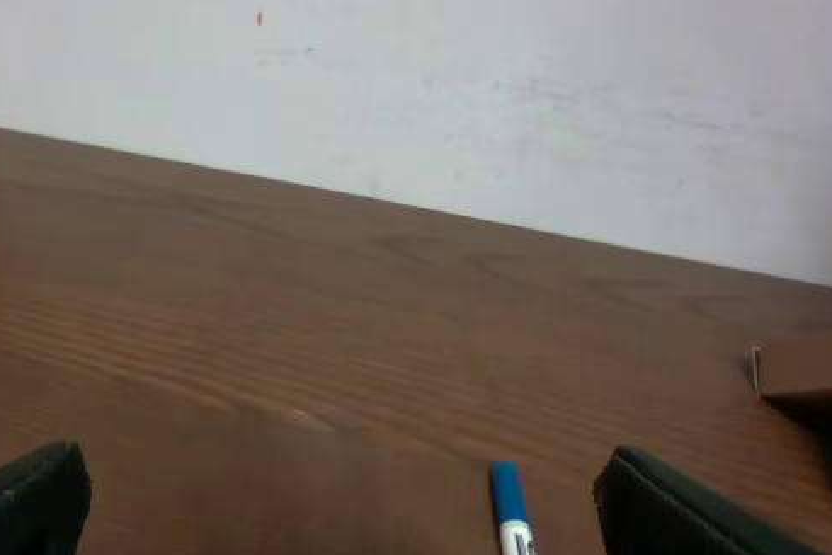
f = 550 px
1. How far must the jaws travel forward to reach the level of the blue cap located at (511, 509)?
Around 12.7 cm forward.
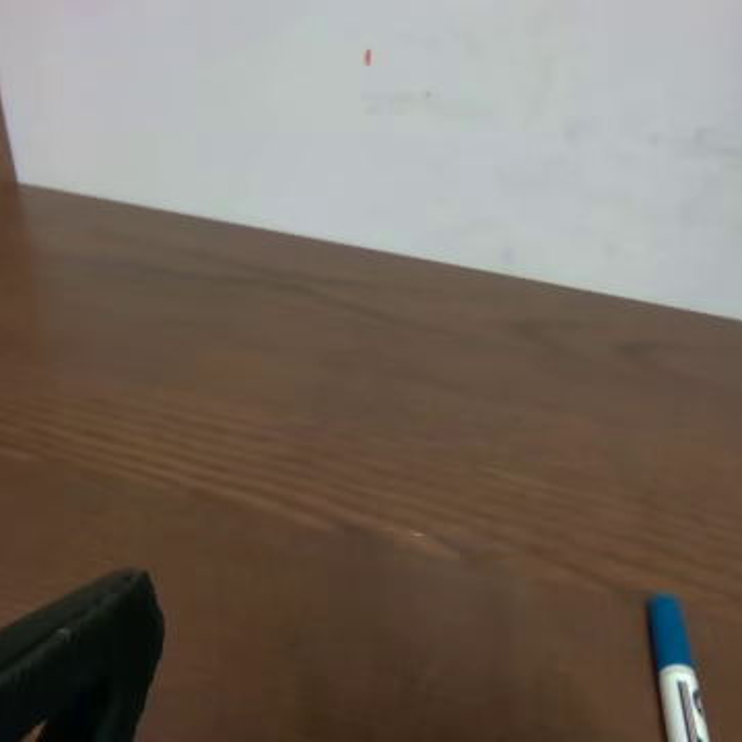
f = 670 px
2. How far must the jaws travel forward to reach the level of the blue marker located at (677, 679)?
Around 11.3 cm forward.
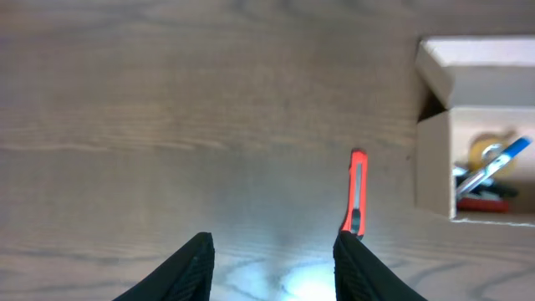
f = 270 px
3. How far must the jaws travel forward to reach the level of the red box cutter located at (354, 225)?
Around 26.1 cm forward.
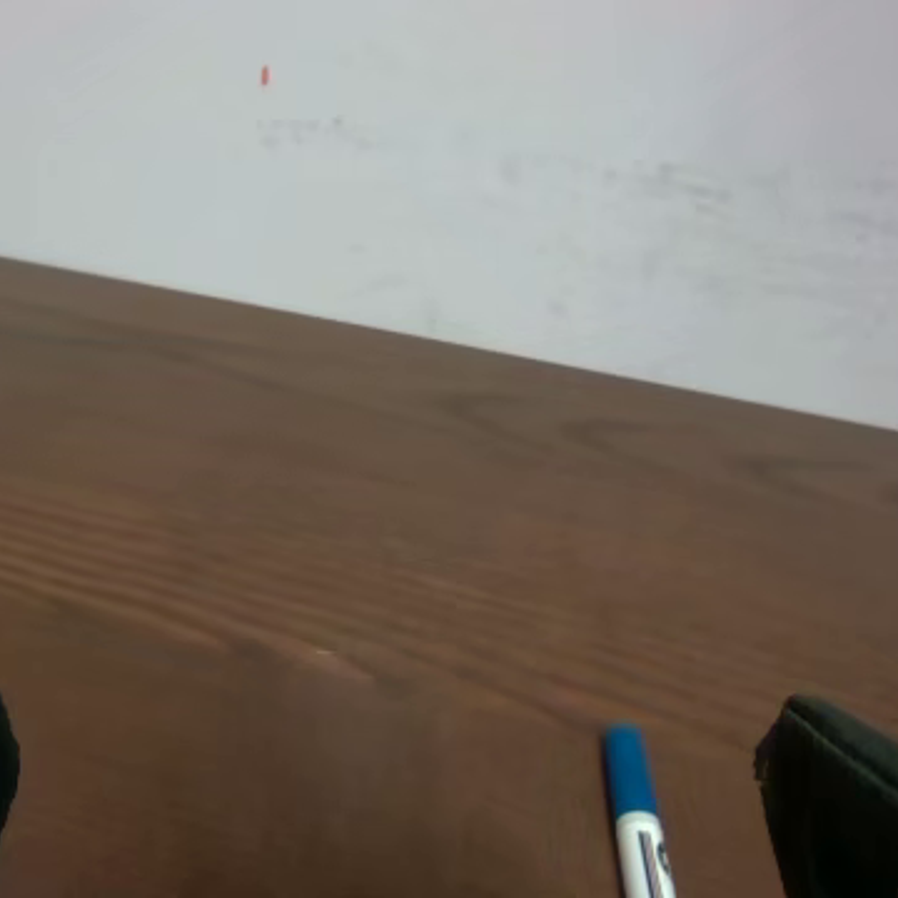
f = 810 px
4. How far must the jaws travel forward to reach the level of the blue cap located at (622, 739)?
Around 15.1 cm forward.
